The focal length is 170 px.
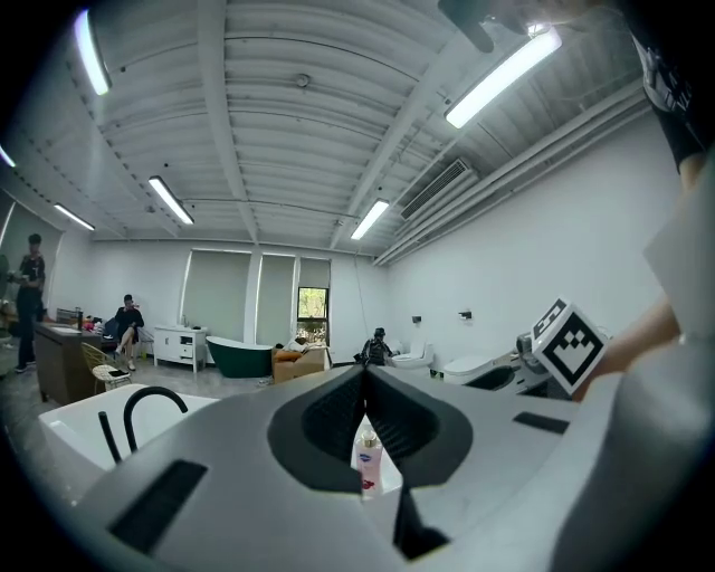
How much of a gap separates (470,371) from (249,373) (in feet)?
10.651

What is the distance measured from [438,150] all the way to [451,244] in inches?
58.29

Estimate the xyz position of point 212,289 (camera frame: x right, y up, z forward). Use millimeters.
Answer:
(-3114, -115, 2914)

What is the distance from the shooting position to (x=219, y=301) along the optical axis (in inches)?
115.62

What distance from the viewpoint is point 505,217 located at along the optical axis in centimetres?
169.1

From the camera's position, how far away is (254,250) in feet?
10.943

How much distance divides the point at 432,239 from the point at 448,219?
0.630 metres

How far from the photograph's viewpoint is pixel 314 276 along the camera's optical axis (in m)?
3.856

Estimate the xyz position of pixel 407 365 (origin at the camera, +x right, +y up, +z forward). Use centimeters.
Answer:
(73.9, -127.4, 243.5)

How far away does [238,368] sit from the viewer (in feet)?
7.607

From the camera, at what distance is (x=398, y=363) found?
8.004 ft

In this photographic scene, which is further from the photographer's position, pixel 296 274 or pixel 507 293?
pixel 296 274

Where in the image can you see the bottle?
(368, 459)

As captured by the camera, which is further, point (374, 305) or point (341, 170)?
point (374, 305)

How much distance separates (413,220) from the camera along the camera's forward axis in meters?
2.710

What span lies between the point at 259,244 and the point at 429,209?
346.6 cm

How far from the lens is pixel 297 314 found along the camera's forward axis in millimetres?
3582

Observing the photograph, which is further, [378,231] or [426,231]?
[378,231]
